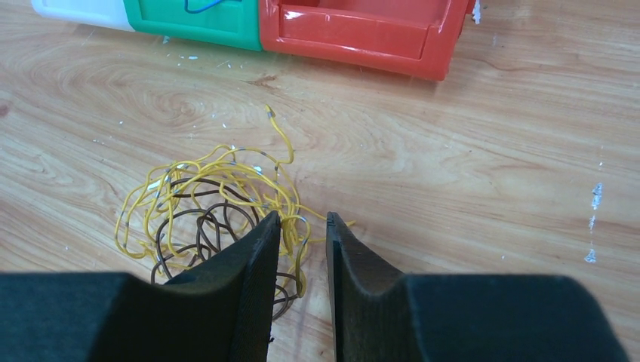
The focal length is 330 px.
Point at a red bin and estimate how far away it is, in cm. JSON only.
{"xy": [392, 35], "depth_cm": 18.2}
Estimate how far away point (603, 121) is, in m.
0.178
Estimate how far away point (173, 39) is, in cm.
28.5
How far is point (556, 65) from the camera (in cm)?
19.6
